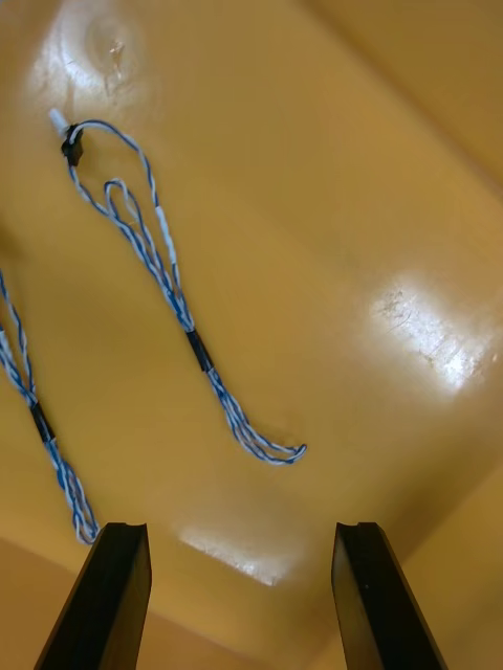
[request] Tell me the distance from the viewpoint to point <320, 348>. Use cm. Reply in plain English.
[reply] Approximately 18.4 cm.
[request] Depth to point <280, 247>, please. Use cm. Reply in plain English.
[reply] 17.1 cm, roughly.
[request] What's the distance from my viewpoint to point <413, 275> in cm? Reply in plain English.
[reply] It's 17.8 cm away.
